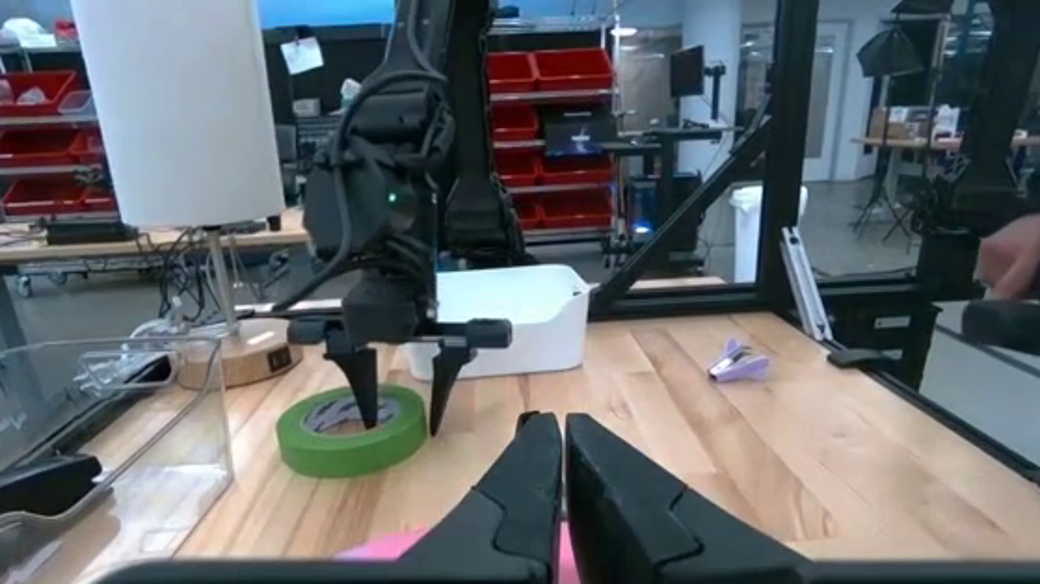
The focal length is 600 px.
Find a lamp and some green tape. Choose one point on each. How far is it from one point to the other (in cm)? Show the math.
Lamp: pixel (172, 49), depth ≈ 52.1 cm
Green tape: pixel (320, 454), depth ≈ 45.0 cm
Gap across the image ≈ 37.3 cm
Depth gap = 52.1 - 45.0 = 7.1 cm
Total distance = √(gap across the image² + depth gap²) = √(37.3² + 7.1²) = 38.0 cm
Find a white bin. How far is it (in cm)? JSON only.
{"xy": [746, 198], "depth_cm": 82.5}
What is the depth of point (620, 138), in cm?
414.9
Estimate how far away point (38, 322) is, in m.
3.303
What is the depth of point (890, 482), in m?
0.414
